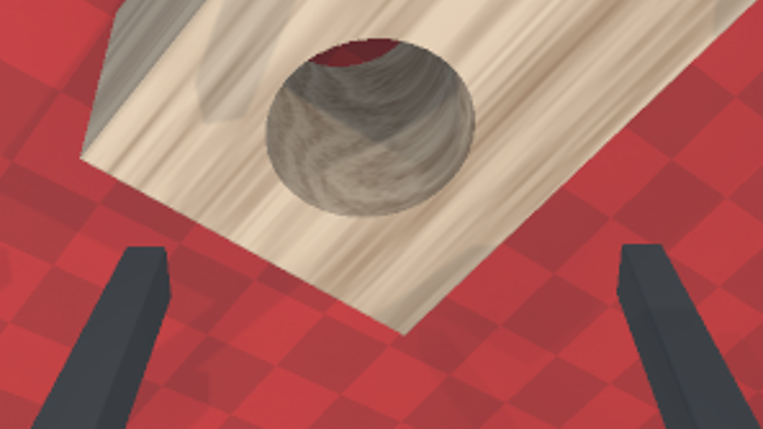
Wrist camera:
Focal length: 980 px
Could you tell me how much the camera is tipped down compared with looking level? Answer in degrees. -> 52°
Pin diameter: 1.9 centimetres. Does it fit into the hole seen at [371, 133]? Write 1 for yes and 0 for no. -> 1
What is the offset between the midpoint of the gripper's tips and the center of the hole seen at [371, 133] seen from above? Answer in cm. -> 1.0 centimetres
